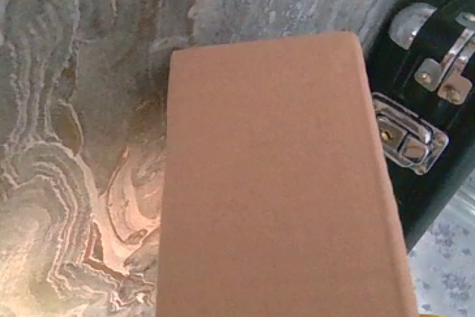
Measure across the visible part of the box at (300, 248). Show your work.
Real span ≈ 3.9 cm
Opposite edges: (161, 248), (403, 248)
Span in the image = 403 - 161 = 242 px
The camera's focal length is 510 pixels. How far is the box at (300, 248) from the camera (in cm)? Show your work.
Depth = focal length × real span / span in the image = 510 × 3.9 / 242 = 8.2 cm
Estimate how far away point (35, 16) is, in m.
0.08
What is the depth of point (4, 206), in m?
0.10
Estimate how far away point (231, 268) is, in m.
0.08
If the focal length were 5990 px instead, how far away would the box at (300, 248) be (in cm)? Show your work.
Depth = focal length × real span / span in the image = 5990 × 3.9 / 242 = 96.5 cm
